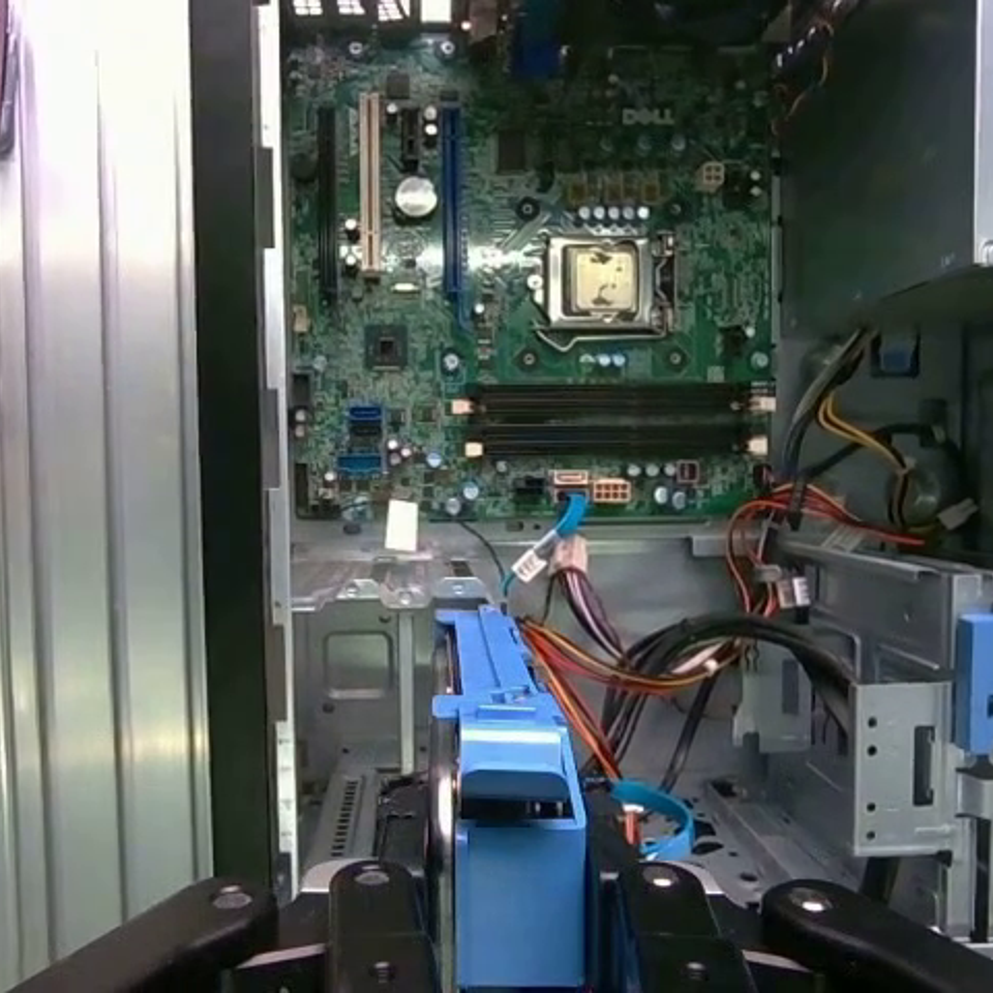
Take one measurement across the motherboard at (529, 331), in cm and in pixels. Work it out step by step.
Real span ~ 22.4 cm
Endpoints: (529, 54), (529, 514)
Apparent span = 514 - 54 = 460 px
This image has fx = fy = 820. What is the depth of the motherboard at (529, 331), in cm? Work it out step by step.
Depth = focal length * real span / apparent span = 820 * 22.4 / 460 = 39.9 cm
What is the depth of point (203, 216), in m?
0.251
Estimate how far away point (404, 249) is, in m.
0.404
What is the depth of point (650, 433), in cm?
40.8
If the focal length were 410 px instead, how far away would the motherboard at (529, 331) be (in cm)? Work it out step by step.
Depth = focal length * real span / apparent span = 410 * 22.4 / 460 = 20.0 cm
